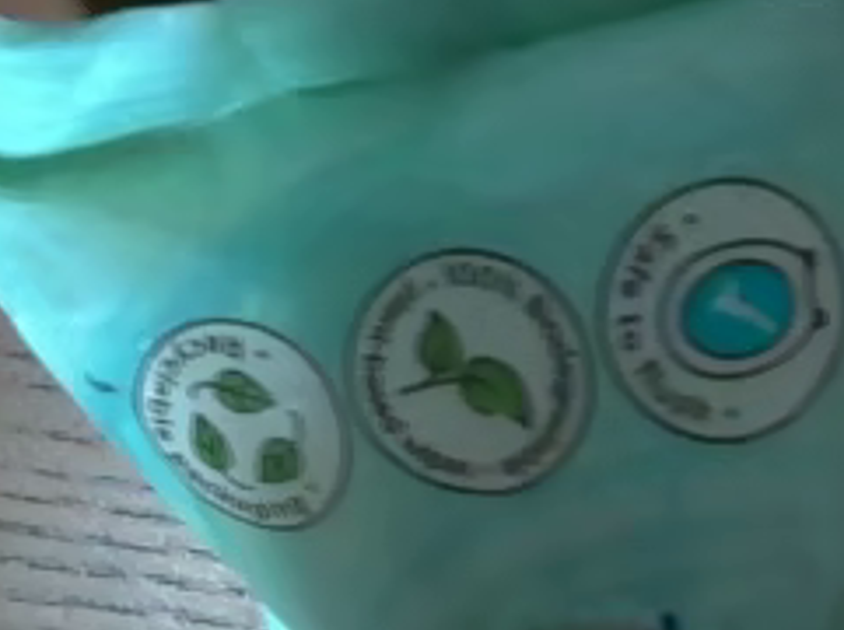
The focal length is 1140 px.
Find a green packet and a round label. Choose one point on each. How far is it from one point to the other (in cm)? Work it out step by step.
Green packet: at (516, 236), depth: about 7.5 cm
Round label: at (471, 376), depth: about 7.7 cm
Difference in the image plane: about 1.0 cm
Depth difference = 7.7 - 7.5 = 0.2 cm
Total distance = sqrt(difference in the image plane^2 + depth difference^2) = sqrt(1.0^2 + 0.2^2) = 1.0 cm
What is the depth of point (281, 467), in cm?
8.0
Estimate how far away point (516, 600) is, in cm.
8.2
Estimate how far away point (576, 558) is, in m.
0.081
